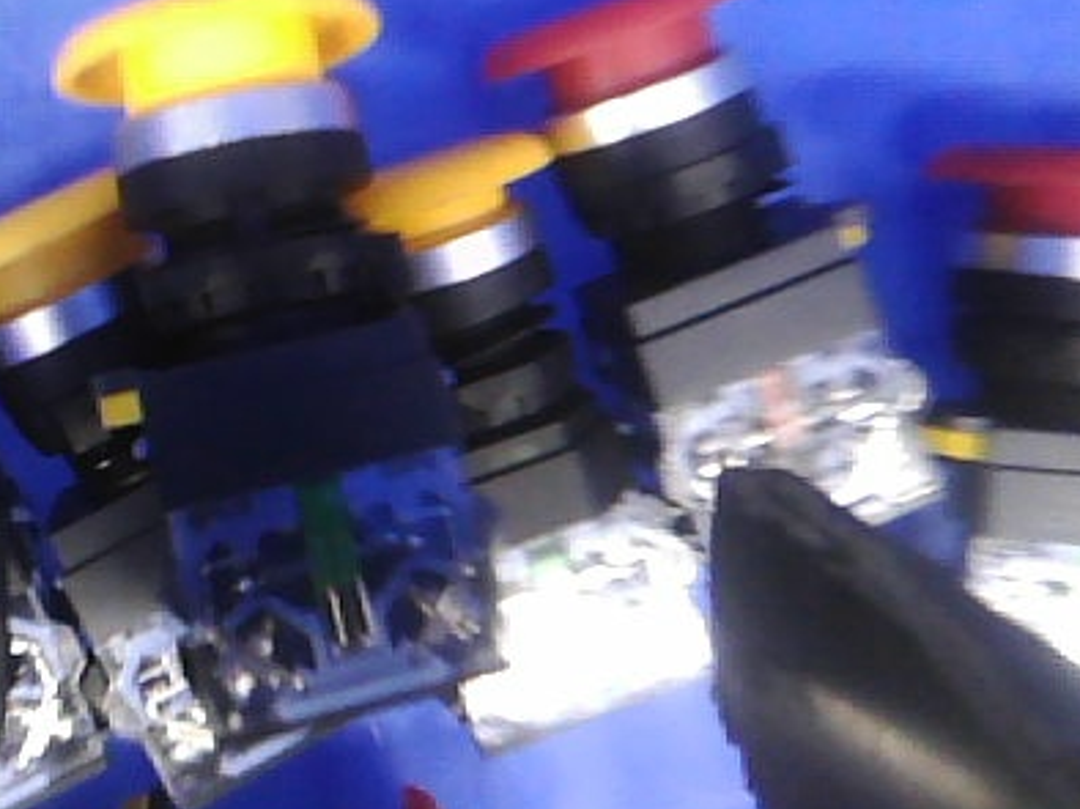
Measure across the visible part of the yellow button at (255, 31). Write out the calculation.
Actual span: about 3.8 cm
Edges: (54, 71), (374, 8)
Span in the image = sqrt((374 - 54)^2 + (71 - 8)^2) = 326 px
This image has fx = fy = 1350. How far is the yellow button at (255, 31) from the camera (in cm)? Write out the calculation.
Distance = focal length * actual span / span in the image = 1350 * 3.8 / 326 = 15.7 cm
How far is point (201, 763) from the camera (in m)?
0.161
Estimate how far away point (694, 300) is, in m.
0.173
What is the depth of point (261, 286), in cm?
14.5
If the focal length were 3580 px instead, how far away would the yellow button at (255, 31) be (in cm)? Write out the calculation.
Distance = focal length * actual span / span in the image = 3580 * 3.8 / 326 = 41.7 cm
